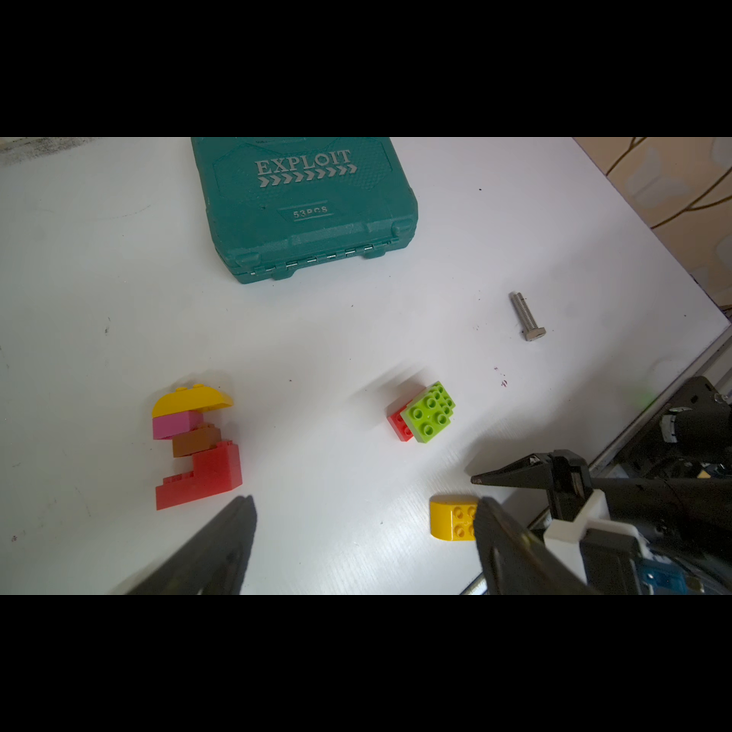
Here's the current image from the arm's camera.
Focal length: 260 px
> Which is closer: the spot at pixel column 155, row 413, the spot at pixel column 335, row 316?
the spot at pixel column 155, row 413
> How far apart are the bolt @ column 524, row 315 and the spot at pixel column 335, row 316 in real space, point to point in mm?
~256 mm
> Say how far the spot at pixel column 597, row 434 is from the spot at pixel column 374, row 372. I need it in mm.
~300 mm
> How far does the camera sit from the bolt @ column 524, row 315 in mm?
~348 mm
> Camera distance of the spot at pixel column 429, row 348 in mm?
~327 mm
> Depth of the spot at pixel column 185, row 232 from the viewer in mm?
~321 mm
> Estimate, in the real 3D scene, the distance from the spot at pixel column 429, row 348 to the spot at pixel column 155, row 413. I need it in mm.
~301 mm
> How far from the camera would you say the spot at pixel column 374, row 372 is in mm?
~309 mm
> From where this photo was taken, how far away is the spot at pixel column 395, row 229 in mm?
~308 mm
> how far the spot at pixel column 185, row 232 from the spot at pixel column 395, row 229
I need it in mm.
~263 mm
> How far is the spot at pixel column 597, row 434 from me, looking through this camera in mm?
~330 mm
